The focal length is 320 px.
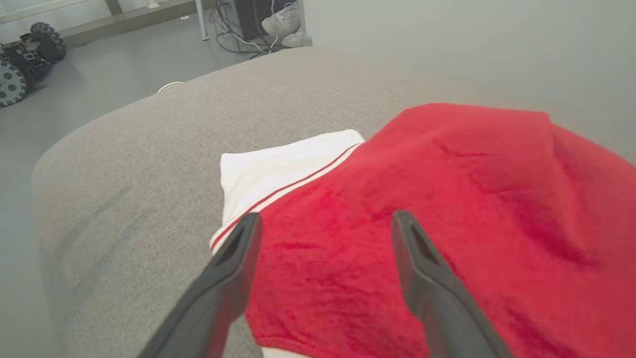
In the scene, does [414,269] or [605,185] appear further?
[605,185]

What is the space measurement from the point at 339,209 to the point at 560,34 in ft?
1.935

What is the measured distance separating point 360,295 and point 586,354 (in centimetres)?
9.6

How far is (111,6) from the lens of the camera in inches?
93.74

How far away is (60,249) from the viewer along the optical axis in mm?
274

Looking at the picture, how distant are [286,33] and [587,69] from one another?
1432mm

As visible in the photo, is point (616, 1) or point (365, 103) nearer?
point (365, 103)

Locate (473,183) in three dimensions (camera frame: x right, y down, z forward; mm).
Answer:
(80, 2, 167)

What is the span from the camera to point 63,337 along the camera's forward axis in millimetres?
213

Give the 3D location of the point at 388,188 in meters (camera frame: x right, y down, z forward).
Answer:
(0.039, 0.005, 0.178)

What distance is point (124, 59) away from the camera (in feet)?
6.389

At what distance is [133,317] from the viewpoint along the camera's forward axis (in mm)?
215

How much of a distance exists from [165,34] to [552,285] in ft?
8.593

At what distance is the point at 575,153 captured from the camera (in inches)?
5.93

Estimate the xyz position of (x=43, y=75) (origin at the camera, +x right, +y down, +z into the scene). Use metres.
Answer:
(-1.434, -0.541, 1.673)

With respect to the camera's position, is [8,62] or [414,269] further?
[8,62]

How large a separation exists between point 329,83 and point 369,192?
290mm

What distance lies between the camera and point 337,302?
0.163 metres

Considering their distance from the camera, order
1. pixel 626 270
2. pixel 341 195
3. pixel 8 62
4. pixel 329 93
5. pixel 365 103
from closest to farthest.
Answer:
pixel 626 270, pixel 341 195, pixel 365 103, pixel 329 93, pixel 8 62

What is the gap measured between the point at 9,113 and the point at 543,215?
208.0 cm

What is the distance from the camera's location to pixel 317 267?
172 mm

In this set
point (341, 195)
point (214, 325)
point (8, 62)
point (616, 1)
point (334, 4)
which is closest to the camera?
point (214, 325)

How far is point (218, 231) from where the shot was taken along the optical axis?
24.5cm
